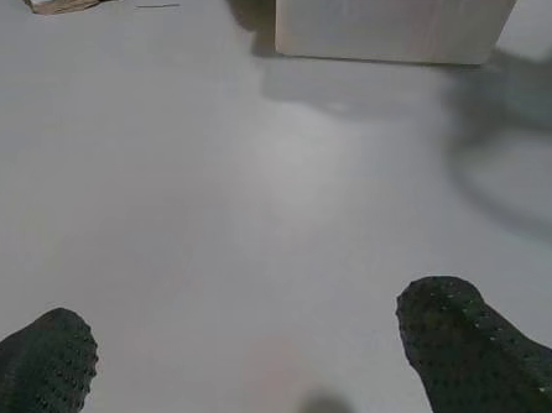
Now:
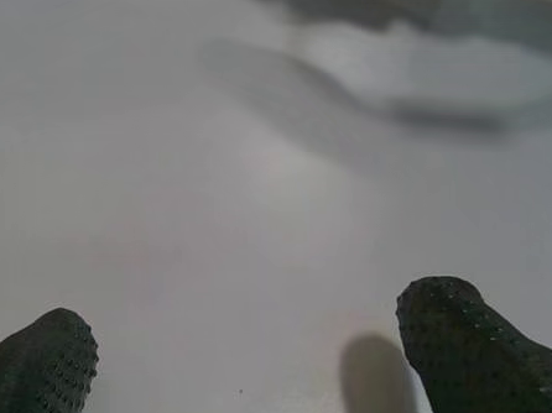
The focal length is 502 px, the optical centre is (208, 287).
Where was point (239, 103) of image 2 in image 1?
[227, 201]
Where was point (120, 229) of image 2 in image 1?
[123, 338]
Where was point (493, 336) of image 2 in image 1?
on the gripper
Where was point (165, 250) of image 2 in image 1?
[165, 356]
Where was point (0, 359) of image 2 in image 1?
on the gripper
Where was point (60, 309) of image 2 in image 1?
on the gripper
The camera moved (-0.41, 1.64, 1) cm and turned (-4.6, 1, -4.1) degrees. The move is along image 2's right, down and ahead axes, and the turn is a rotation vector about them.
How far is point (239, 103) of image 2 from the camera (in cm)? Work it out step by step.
Same point in image 1: (227, 201)
Lens distortion: small
Corrected for the turn = (227, 201) rotated by (4.6, -1, 4.1) degrees = (226, 160)
Shift in y = 160 - 103 = 57 px
Pixels from centre = 160 - 287 = -127 px
Depth = (focal length * move down - pixels from centre * move ahead) / shift = (502 * 1.64 - (-127) * 1) / 57 = (823.28 - (-127)) / 57 = 950.28 / 57 = 16.7 cm
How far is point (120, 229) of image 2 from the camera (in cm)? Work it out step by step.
Same point in image 1: (123, 338)
Lens distortion: small
Corrected for the turn = (123, 338) rotated by (4.6, -1, 4.1) degrees = (112, 291)
Shift in y = 291 - 229 = 62 px
Pixels from centre = 291 - 287 = 4 px
Depth = (focal length * move down - pixels from centre * move ahead) / shift = (502 * 1.64 - 4 * 1) / 62 = (823.28 - 4) / 62 = 819.28 / 62 = 13.2 cm
